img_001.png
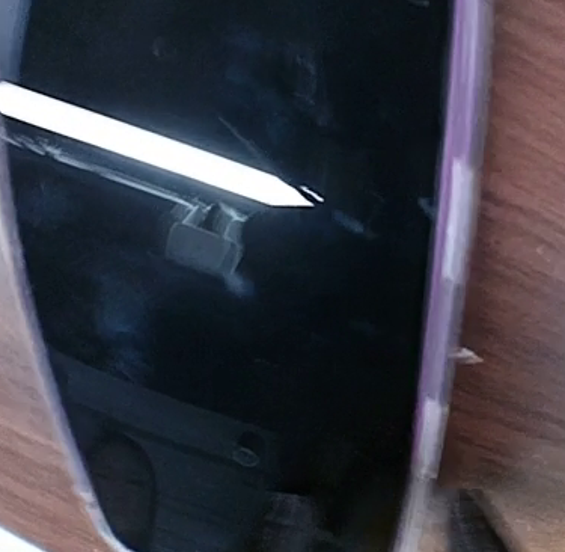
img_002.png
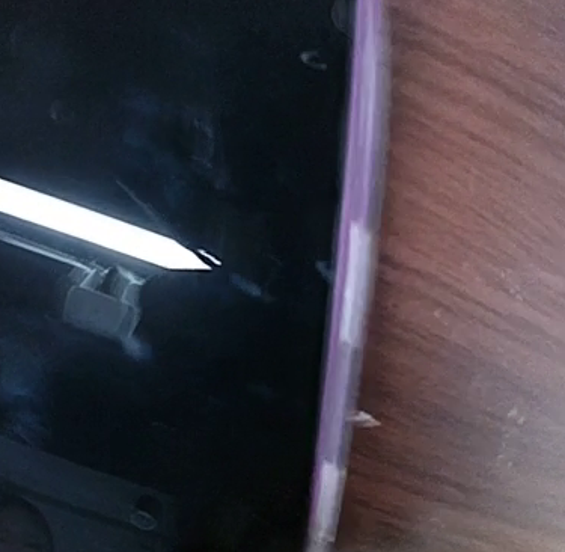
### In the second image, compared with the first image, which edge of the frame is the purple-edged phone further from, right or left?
Right.

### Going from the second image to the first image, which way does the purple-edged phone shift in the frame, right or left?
Right.

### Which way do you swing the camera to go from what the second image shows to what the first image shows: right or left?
Left.

